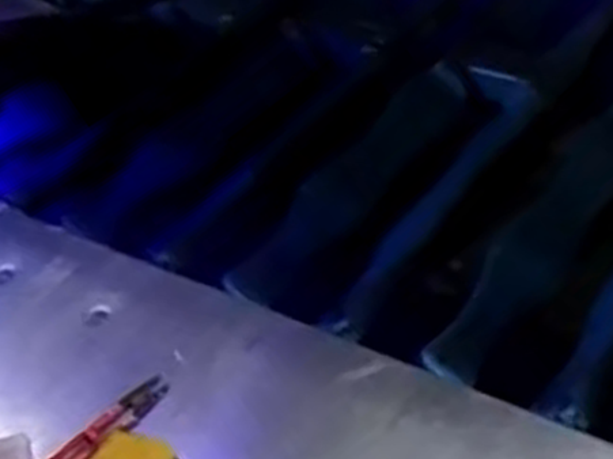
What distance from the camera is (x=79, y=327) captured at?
2.707ft

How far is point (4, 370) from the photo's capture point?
81.4cm

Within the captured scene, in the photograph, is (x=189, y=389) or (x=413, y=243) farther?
(x=413, y=243)

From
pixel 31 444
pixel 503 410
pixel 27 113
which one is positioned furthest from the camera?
pixel 27 113

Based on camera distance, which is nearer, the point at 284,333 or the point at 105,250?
the point at 284,333

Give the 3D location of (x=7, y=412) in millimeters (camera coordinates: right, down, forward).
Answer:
(-211, 130, 777)

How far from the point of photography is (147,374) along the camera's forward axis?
766 mm

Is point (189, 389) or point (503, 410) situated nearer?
point (503, 410)

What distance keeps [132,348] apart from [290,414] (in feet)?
0.46

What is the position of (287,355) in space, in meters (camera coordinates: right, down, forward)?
(-0.013, 0.089, 0.757)

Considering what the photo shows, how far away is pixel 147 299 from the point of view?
2.707 feet

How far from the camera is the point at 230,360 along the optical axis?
2.514ft

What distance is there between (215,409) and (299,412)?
0.199 feet

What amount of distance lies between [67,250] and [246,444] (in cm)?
27.6

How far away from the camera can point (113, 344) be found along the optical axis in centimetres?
80.1

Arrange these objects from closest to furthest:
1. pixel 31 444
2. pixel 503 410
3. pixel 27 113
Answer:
pixel 503 410
pixel 31 444
pixel 27 113

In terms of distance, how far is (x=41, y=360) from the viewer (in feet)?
2.66

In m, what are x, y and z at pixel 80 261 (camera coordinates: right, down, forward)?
(-0.182, 0.026, 0.883)

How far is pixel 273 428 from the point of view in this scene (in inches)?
28.11

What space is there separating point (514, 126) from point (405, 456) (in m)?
0.41

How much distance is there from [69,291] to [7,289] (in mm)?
63

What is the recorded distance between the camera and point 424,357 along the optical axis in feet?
2.54

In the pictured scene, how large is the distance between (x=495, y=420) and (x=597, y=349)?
13.4 cm
